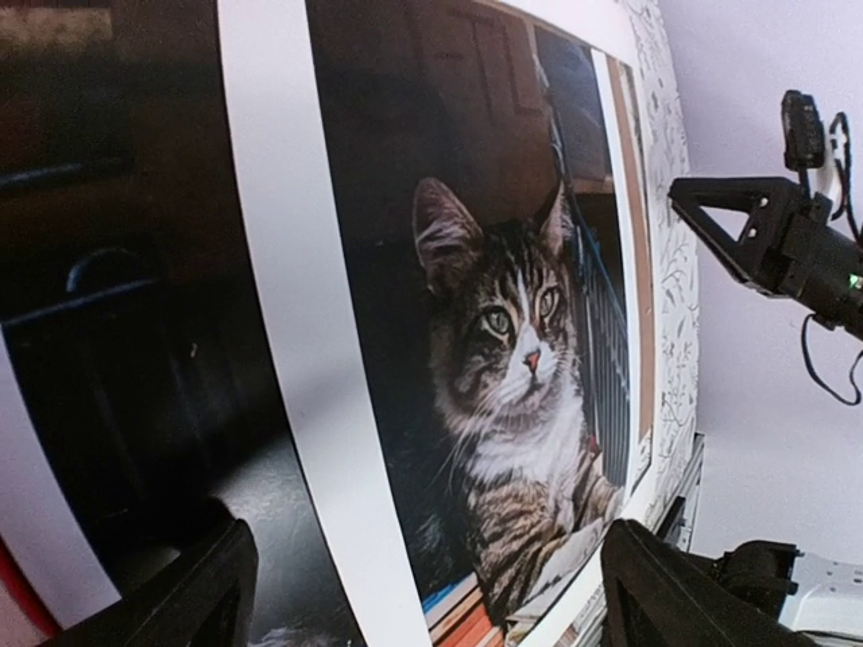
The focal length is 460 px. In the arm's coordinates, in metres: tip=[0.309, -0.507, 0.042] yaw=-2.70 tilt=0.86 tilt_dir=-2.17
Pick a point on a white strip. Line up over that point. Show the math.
White strip: at (271, 93)
Where the gripper would land: (343, 503)
Offset right in the image: about -0.021 m
Offset up in the image: about 0.105 m
Image right, in the arm's axes = (cos(yaw), sin(yaw)) = (cos(-2.70), sin(-2.70)) = (-0.904, -0.427)
Image up, in the arm's axes = (-sin(yaw), cos(yaw)) = (0.427, -0.904)
Move = offset right * image right + offset up * image up = -0.021 * (-0.904, -0.427) + 0.105 * (0.427, -0.904) = (0.064, -0.086) m
Goal = tip + move = (0.309, -0.507) + (0.064, -0.086) = (0.373, -0.593) m
Length of the move = sqrt(0.064^2 + (-0.086)^2) = 0.107 m
Already lined up (within 0.02 m)? 0.107 >= 0.02, so no
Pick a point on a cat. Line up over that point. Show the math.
Cat: at (537, 502)
Where the gripper would land: (343, 503)
Offset right in the image: about 0.103 m
Offset up in the image: about -0.037 m
Image right, in the arm's axes = (cos(yaw), sin(yaw)) = (cos(-2.70), sin(-2.70)) = (-0.904, -0.427)
Image up, in the arm's axes = (-sin(yaw), cos(yaw)) = (0.427, -0.904)
Move = offset right * image right + offset up * image up = 0.103 * (-0.904, -0.427) + (-0.037) * (0.427, -0.904) = (-0.109, -0.011) m
Goal = tip + move = (0.309, -0.507) + (-0.109, -0.011) = (0.200, -0.518) m
Length of the move = sqrt((-0.109)^2 + (-0.011)^2) = 0.110 m
Already lined up (within 0.02 m)? 0.110 >= 0.02, so no
